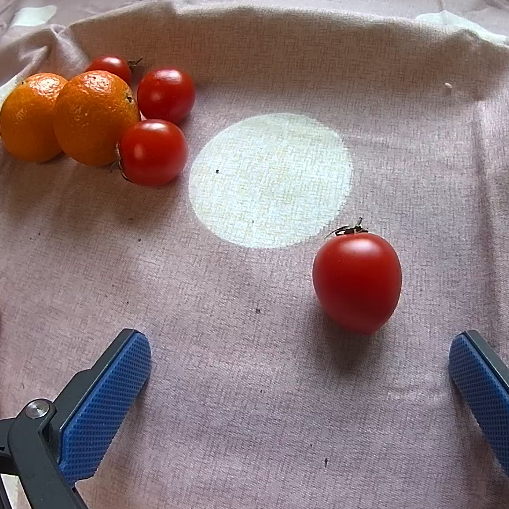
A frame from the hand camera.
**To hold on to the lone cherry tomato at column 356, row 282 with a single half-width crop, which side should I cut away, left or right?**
left

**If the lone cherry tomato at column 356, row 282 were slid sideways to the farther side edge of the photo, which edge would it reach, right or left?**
left

